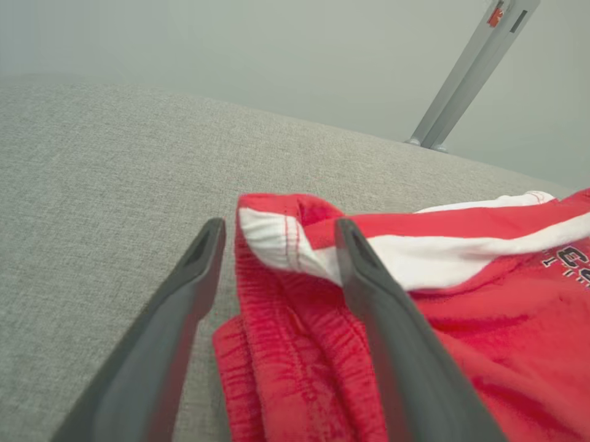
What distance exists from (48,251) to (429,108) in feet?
2.121

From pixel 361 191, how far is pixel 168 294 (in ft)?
0.609

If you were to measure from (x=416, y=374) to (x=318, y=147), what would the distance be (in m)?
0.231

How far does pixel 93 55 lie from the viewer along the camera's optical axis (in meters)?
0.506

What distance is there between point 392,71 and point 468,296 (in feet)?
1.652

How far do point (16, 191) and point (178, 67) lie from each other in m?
0.463

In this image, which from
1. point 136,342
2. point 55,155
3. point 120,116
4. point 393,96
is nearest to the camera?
point 136,342

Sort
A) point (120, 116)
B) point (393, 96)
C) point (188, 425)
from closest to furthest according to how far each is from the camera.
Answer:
point (188, 425), point (120, 116), point (393, 96)

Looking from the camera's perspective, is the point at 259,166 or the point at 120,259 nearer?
the point at 120,259

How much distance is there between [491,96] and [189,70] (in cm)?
56.9

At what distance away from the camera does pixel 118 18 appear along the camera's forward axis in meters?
0.465

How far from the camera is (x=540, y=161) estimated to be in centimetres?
68.6

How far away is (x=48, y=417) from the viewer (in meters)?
0.098

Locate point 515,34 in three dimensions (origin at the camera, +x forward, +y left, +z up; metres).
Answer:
(0.507, -0.366, 0.311)

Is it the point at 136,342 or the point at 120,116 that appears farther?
the point at 120,116

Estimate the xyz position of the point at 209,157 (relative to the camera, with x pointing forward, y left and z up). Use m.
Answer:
(0.216, 0.063, 0.047)

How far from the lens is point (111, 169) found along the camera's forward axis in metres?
0.184

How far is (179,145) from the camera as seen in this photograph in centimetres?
21.8

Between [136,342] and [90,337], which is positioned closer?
[136,342]

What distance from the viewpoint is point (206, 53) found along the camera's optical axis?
0.515 m

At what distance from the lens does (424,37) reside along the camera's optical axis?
19.99 inches

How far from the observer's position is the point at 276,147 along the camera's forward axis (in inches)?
9.86

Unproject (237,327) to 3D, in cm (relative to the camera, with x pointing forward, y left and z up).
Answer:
(12.3, 2.4, -4.4)
